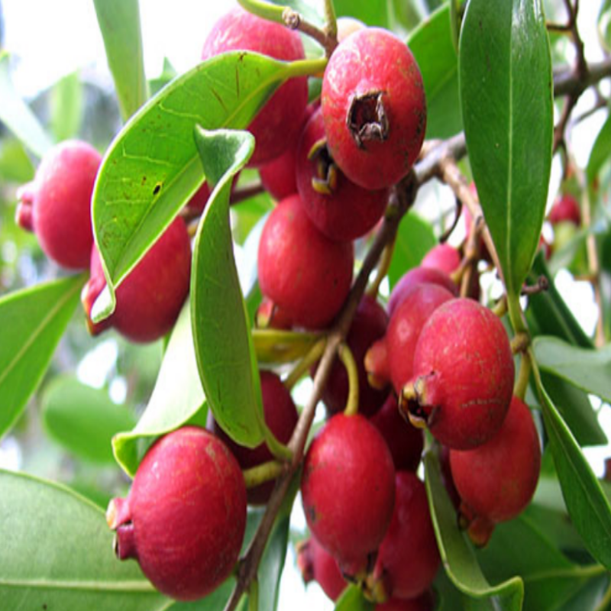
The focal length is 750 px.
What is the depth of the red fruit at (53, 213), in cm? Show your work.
Edges: (77, 140), (63, 268)
True span ≈ 3.4 cm
Span in pixels = √((77 - 63)² + (268 - 140)²) = 129 px
Depth = focal length × true span / span in pixels = 750 × 3.4 / 129 = 19.8 cm
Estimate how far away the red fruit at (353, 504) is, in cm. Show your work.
Edges: (350, 414), (349, 577)
True span ≈ 3.3 cm
Span in pixels = √((350 - 349)² + (577 - 414)²) = 163 px
Depth = focal length × true span / span in pixels = 750 × 3.3 / 163 = 15.2 cm
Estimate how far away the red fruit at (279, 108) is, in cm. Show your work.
Edges: (229, 10), (289, 147)
True span ≈ 3.2 cm
Span in pixels = √((289 - 229)² + (147 - 10)²) = 150 px
Depth = focal length × true span / span in pixels = 750 × 3.2 / 150 = 16.0 cm
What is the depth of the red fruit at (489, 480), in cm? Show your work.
Edges: (516, 395), (477, 546)
True span ≈ 3.1 cm
Span in pixels = √((516 - 477)² + (546 - 395)²) = 156 px
Depth = focal length × true span / span in pixels = 750 × 3.1 / 156 = 14.9 cm
